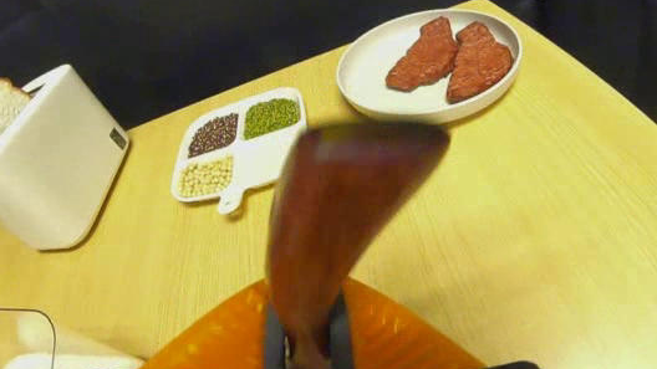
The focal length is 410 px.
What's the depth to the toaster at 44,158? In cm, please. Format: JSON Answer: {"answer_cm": 35}
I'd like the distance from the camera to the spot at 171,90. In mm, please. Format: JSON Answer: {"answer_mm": 621}
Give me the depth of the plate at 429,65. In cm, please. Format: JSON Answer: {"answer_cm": 36}
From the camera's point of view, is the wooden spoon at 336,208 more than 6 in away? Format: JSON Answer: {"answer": false}
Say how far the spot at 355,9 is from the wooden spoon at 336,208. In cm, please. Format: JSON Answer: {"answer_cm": 59}
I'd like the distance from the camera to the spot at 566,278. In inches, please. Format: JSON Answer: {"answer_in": 8}
